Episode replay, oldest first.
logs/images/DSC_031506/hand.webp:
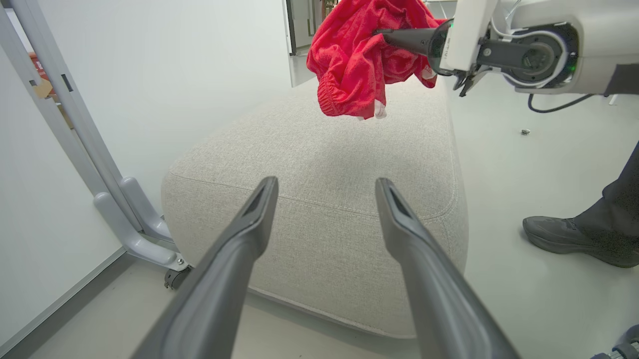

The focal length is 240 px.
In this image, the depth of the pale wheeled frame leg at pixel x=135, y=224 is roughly 0.685 m.
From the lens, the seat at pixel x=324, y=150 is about 0.436 m away.
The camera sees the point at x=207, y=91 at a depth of 0.850 m.
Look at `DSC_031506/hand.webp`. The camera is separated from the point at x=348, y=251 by 0.354 m.
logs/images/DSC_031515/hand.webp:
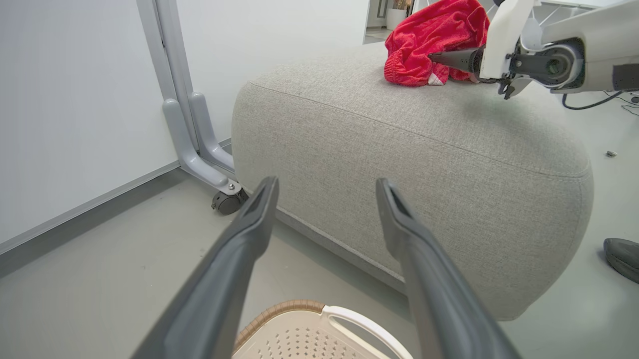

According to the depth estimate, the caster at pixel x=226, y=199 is 0.621 m from the camera.
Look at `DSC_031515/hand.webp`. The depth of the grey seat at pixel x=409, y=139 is 0.311 m.
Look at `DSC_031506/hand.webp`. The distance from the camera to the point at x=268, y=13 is 1.079 m.
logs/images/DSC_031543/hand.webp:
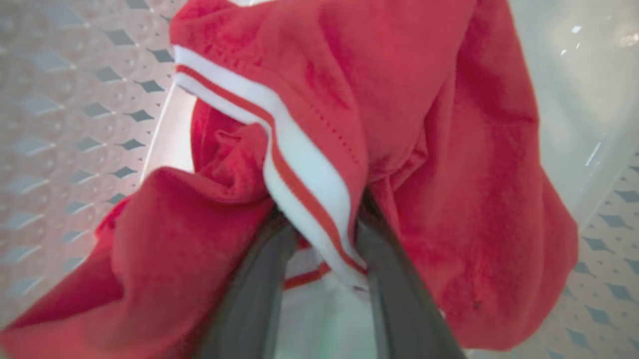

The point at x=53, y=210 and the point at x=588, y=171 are 0.327 m apart.
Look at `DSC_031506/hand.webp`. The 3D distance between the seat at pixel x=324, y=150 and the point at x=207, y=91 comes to 0.644 m.
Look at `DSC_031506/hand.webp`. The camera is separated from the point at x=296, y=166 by 0.412 m.
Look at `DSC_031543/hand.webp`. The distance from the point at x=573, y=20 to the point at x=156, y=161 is 0.260 m.
